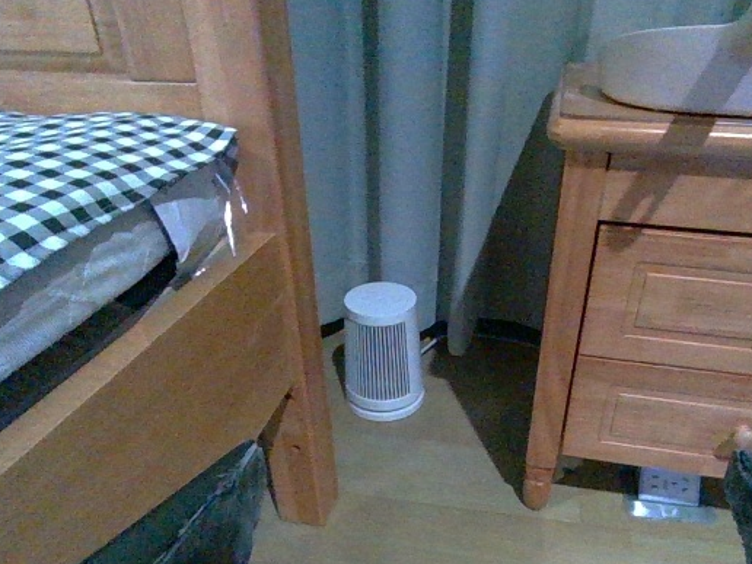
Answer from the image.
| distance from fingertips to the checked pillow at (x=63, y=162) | 0.347 m |
